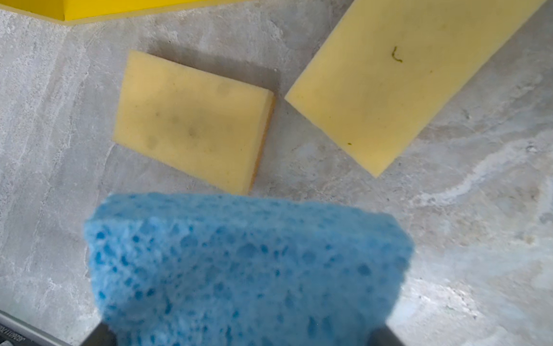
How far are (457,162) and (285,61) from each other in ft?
0.389

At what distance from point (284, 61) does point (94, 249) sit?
6.88 inches

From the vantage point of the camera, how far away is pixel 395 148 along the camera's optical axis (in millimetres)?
188

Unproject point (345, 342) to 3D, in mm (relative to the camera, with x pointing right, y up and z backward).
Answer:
(16, -37, -84)

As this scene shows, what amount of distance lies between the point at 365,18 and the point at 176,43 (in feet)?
0.464

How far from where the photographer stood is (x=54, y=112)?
0.920ft

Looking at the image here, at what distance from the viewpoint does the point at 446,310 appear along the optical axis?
0.218m

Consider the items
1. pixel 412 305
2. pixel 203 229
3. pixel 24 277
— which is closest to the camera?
pixel 203 229

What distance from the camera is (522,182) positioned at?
0.638 feet

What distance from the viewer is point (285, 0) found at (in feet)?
0.685

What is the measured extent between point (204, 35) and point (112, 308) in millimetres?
197

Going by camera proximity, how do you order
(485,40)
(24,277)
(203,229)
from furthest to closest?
(24,277) → (485,40) → (203,229)

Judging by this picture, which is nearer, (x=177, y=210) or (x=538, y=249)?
(x=177, y=210)

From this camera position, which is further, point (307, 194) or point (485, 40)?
point (307, 194)

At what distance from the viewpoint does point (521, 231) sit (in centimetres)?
19.9

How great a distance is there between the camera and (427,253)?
0.704ft

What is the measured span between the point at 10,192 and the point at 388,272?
1.255 feet

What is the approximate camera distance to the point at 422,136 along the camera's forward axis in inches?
7.98

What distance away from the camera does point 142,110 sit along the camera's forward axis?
0.229m

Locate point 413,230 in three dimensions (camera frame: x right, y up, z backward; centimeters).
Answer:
(8.2, -3.2, -21.4)

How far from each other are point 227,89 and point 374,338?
0.161 m

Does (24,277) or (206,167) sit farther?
(24,277)

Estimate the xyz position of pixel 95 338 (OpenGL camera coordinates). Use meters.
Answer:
(-0.042, -0.035, -0.074)
